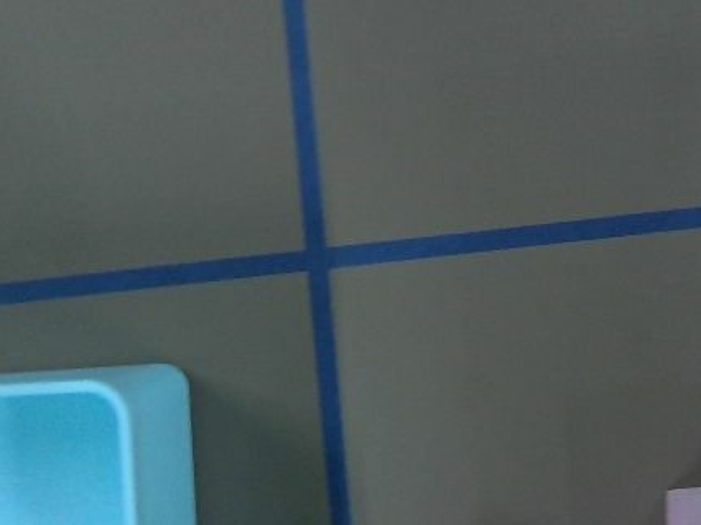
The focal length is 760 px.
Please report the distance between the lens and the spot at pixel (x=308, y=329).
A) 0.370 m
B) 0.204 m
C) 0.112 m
A)
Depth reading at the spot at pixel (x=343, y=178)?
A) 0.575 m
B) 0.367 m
B)
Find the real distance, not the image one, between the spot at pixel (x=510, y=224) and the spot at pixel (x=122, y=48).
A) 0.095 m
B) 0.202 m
B)
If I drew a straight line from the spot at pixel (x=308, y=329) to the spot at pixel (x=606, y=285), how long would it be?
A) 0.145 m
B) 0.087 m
A)
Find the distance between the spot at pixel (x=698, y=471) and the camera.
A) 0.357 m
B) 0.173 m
A)
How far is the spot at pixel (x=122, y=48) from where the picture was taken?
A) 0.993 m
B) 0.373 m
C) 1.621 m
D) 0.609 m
B)
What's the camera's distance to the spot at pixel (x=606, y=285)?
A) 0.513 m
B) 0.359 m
B)
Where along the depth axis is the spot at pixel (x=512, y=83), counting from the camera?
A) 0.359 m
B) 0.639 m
A)
